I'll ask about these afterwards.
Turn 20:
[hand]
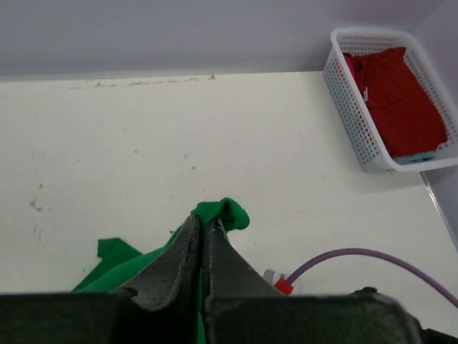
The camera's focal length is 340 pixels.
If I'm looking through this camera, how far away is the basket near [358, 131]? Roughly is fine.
71 cm.
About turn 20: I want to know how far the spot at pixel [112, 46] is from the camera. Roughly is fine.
60 cm.
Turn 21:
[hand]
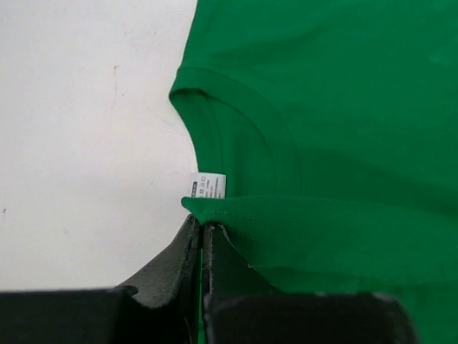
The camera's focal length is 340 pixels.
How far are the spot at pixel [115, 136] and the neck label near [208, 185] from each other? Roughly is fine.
11 cm.
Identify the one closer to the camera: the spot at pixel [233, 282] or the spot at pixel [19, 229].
The spot at pixel [233, 282].
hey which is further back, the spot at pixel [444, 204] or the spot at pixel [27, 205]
The spot at pixel [27, 205].
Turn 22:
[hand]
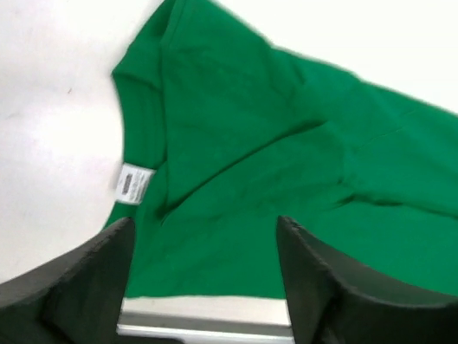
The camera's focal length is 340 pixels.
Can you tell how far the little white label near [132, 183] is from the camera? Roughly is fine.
28 cm.
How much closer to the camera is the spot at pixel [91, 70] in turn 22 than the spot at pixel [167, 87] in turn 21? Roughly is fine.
4 cm.
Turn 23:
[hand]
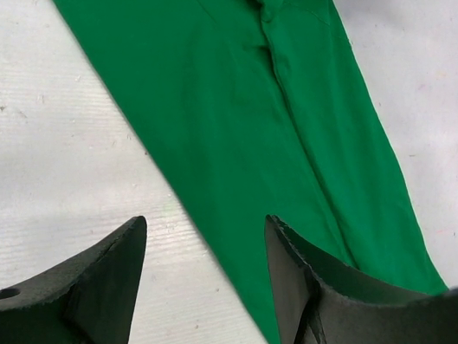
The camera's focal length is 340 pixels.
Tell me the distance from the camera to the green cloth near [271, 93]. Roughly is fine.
30 cm.
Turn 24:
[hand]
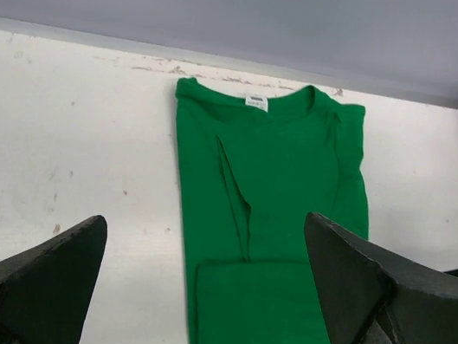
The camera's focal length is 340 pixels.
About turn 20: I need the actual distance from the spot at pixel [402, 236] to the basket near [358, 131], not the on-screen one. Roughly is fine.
24 cm.
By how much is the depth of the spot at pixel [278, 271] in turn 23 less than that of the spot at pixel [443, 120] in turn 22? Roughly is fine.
22 cm.
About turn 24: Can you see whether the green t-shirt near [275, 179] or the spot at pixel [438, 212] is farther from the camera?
The spot at pixel [438, 212].
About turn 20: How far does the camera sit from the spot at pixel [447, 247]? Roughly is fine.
73 cm.
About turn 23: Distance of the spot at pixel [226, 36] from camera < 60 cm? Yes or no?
Yes.
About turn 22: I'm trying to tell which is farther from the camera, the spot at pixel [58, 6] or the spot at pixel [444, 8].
The spot at pixel [444, 8].
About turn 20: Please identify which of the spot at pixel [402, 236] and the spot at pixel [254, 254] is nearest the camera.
The spot at pixel [254, 254].
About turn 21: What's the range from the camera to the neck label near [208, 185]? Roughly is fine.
26 cm.
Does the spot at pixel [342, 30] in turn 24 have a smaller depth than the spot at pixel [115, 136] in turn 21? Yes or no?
No.
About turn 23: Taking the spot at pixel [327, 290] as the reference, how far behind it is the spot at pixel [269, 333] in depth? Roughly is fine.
26 cm.
